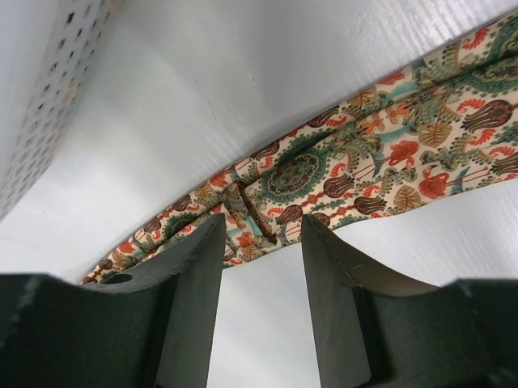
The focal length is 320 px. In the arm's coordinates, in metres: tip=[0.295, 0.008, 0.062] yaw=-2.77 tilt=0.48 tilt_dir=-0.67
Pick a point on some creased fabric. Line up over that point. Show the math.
Creased fabric: pixel (324, 174)
Where the gripper would land: (282, 185)
Offset right in the image ~ 0.024 m
Offset up in the image ~ 0.010 m
Image right, in the arm's axes = (cos(yaw), sin(yaw)) = (cos(-2.77), sin(-2.77)) = (-0.932, -0.363)
Image up, in the arm's axes = (-sin(yaw), cos(yaw)) = (0.363, -0.932)
Move = offset right * image right + offset up * image up = 0.024 * (-0.932, -0.363) + 0.010 * (0.363, -0.932) = (-0.019, -0.018) m
Target = tip + move = (0.295, 0.008) + (-0.019, -0.018) = (0.276, -0.010) m
Distance to move = sqrt((-0.019)**2 + (-0.018)**2) = 0.026 m
Lined up to begin with (within 0.02 m)? 0.026 >= 0.02, so no
